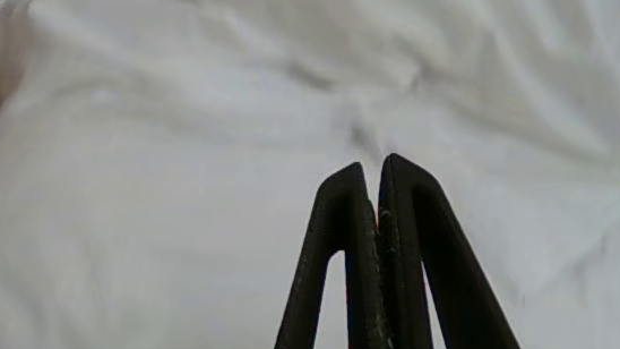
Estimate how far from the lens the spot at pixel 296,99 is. It's about 48.7 cm away.
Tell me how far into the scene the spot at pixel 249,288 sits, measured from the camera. 40.1 cm.
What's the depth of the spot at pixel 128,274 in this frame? Around 39.0 cm.
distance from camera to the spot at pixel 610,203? Looks like 51.4 cm.
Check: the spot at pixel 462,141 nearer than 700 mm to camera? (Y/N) Y.
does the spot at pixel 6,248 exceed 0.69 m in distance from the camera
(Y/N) N.
